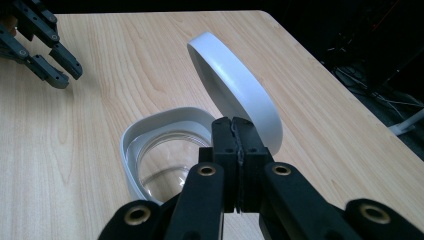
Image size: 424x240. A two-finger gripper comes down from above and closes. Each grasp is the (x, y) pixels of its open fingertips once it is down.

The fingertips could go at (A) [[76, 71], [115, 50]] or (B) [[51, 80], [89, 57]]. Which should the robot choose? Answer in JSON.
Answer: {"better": "B", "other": "finger_hits_object"}

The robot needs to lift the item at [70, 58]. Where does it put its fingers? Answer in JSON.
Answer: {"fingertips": [[55, 74], [83, 60]]}

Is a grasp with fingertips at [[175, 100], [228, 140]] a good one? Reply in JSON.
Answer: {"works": false, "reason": "slips"}

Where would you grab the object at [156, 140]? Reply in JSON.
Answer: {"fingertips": [[127, 120], [186, 165]]}

